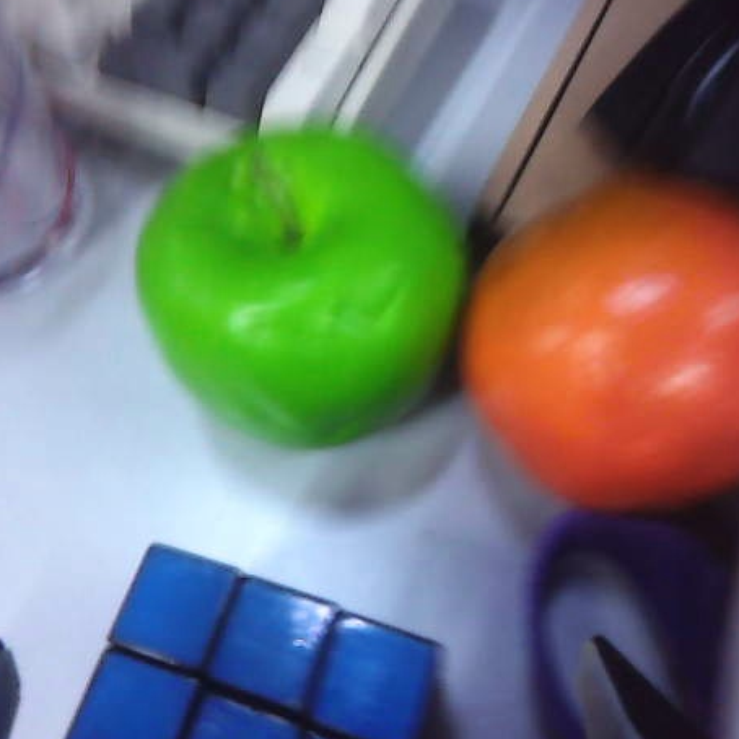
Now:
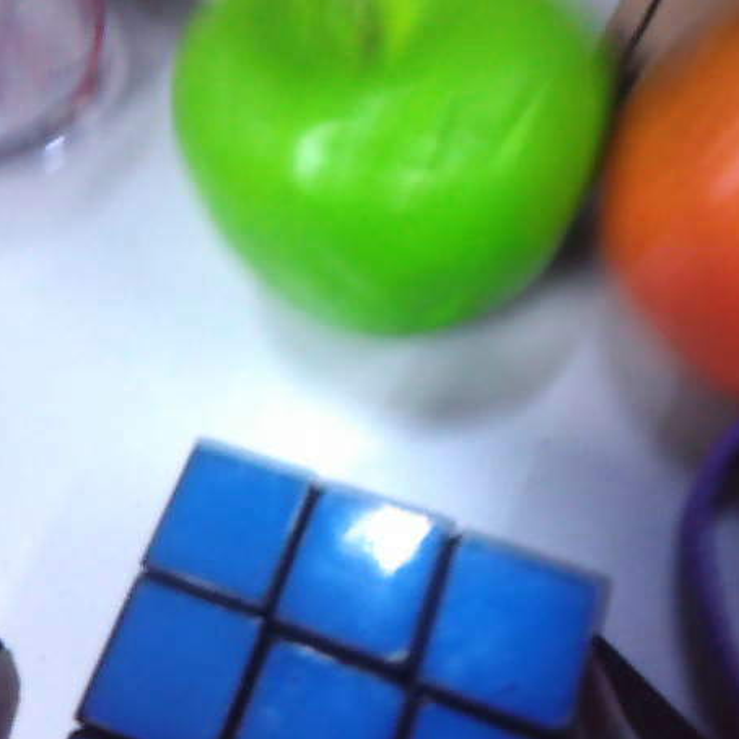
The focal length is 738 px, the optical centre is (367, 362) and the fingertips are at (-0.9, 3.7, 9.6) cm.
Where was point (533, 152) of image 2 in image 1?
[402, 322]
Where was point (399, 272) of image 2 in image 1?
[306, 407]
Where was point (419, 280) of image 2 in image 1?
[322, 412]
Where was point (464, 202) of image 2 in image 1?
[352, 361]
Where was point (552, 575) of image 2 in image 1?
[404, 643]
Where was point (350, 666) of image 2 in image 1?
[260, 712]
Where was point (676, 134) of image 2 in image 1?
[506, 307]
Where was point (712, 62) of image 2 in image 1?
[528, 261]
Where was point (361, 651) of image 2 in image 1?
[268, 701]
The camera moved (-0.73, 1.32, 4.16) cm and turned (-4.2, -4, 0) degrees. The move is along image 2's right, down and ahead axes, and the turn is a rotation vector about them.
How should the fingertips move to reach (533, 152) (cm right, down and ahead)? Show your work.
Same point in image 1: (402, 322)
Lens distortion: small
With the camera's turn undone = (402, 322) rotated by (4.2, 4, 0) degrees = (454, 267)
Shift in y = 267 - 152 = 115 px
Pixels from centre = 267 - 362 = -95 px
Depth = (focal length * move down - pixels from centre * move ahead) / shift = (738 * 1.32 - (-95) * 4.16) / 115 = (974.16 - (-395.2)) / 115 = 1369.36 / 115 = 11.9 cm
Right of the camera = (x - centre x) * depth / focal length = (533 - 367) * 11.9 / 738 = 2.7 cm
Down from the camera = (y - centre y) * depth / focal length = (152 - 362) * 11.9 / 738 = -3.4 cm
From the fingertips = (right, down, depth) - fingertips = (2.7, -3.4, 11.9) - (-0.9, 3.7, 9.6) = (3.6, -7.1, 2.3) cm
Between the fingers? no
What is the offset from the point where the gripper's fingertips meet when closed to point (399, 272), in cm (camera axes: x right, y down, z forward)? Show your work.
Same point in image 1: (306, 407)
Lens distortion: small
With the camera's turn undone = (306, 407) rotated by (4.2, 4, 0) degrees = (358, 353)
Shift in y = 353 - 272 = 81 px
Pixels from centre = 353 - 362 = -9 px
Depth = (focal length * move down - pixels from centre * move ahead) / shift = (738 * 1.32 - (-9) * 4.16) / 81 = (974.16 - (-37.44)) / 81 = 1011.6 / 81 = 12.5 cm
Right of the camera = (x - centre x) * depth / focal length = (399 - 367) * 12.5 / 738 = 0.5 cm
Down from the camera = (y - centre y) * depth / focal length = (272 - 362) * 12.5 / 738 = -1.5 cm
From the fingertips = (right, down, depth) - fingertips = (0.5, -1.5, 12.5) - (-0.9, 3.7, 9.6) = (1.4, -5.2, 2.9) cm
Between the fingers? no
